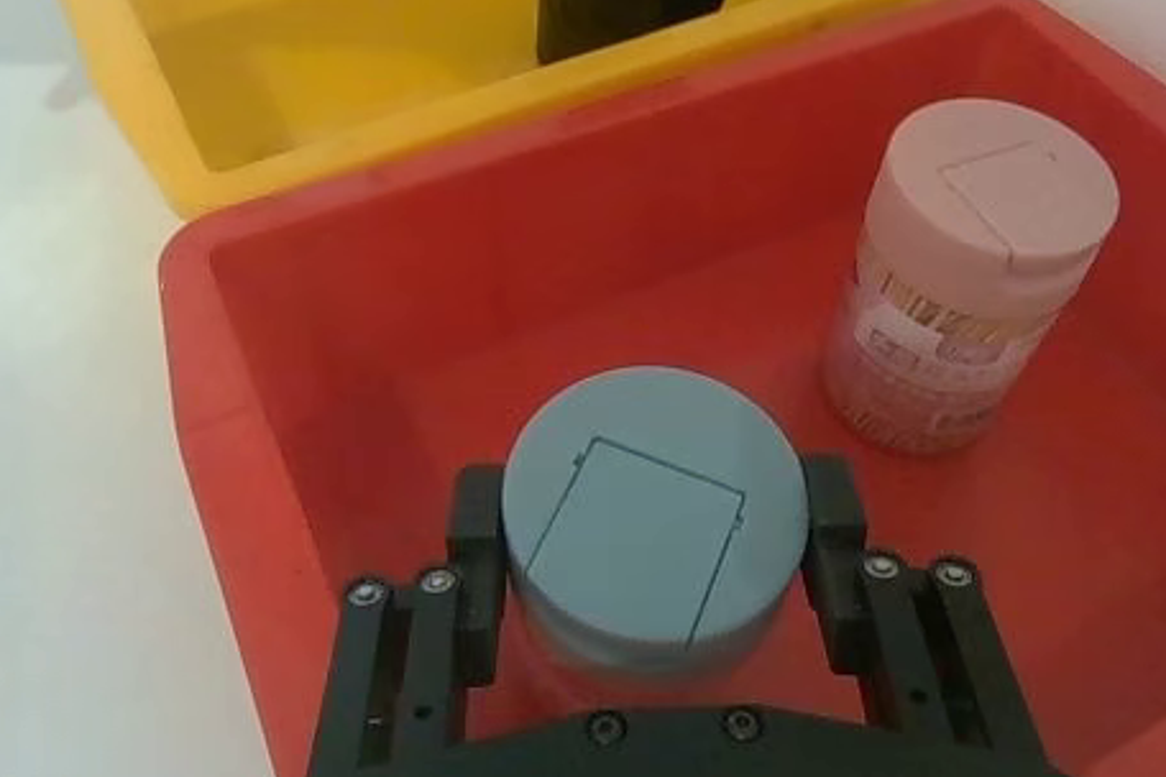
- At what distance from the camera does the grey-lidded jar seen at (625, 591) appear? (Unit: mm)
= 158
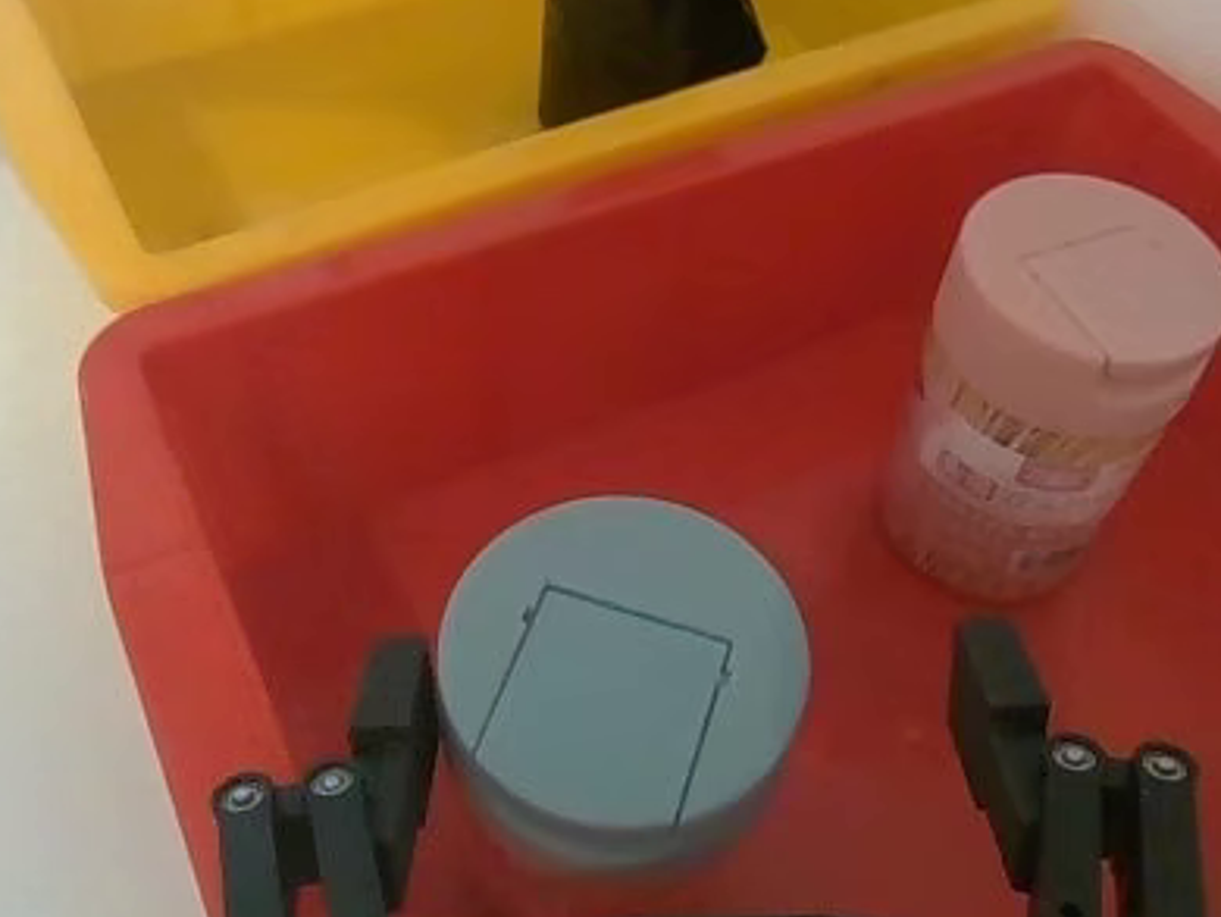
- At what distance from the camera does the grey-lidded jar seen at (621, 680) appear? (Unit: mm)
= 166
